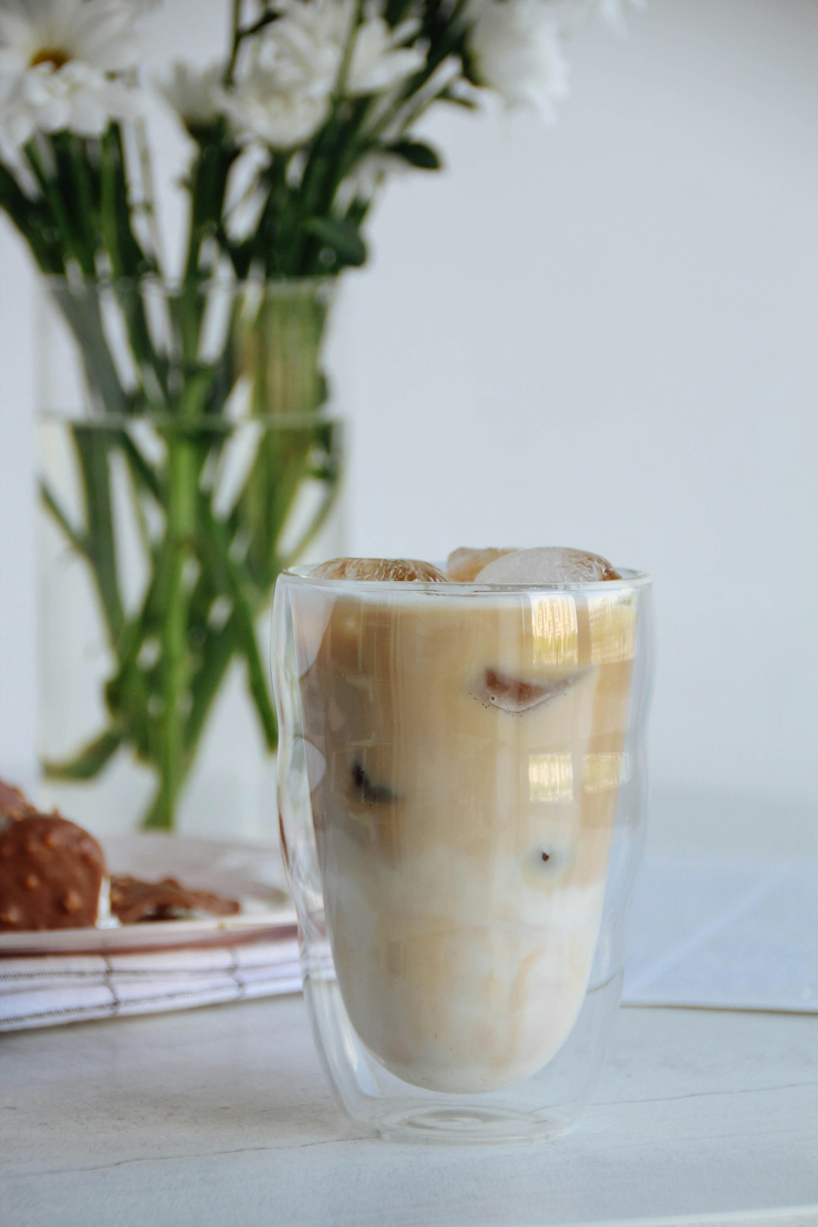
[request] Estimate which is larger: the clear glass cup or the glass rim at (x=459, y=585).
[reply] clear glass cup
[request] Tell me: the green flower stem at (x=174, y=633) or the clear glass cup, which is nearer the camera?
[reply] clear glass cup
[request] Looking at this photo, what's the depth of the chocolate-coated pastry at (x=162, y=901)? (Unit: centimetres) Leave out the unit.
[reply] 54.7
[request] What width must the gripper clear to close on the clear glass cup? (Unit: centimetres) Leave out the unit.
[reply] 8.1
